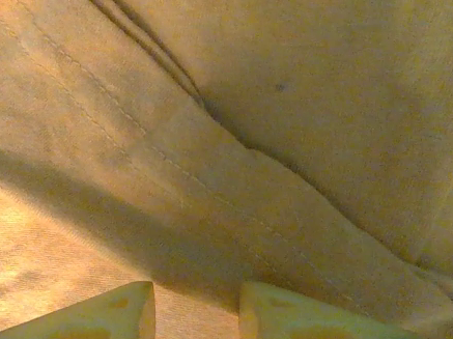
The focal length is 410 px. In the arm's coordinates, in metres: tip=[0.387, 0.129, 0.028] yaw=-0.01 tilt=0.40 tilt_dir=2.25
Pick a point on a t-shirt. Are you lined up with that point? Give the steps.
T-shirt: at (272, 54)
Where the gripper would land: (206, 282)
Gap right in the picture ~ 0.015 m
Gap up in the picture ~ 0.055 m
Picture right, in the arm's axes = (cos(yaw), sin(yaw)) = (cos(-0.01), sin(-0.01)) = (1.000, -0.010)
Picture up, in the arm's axes = (-sin(yaw), cos(yaw)) = (0.010, 1.000)
Move = gap right * picture right + gap up * picture up = 0.015 * (1.000, -0.010) + 0.055 * (0.010, 1.000) = (0.016, 0.055) m
Goal = tip + move = (0.387, 0.129) + (0.016, 0.055) = (0.403, 0.184) m
Length of the move = sqrt(0.016**2 + 0.055**2) = 0.057 m
Lined up (within 0.02 m)? 0.057 >= 0.02, so no
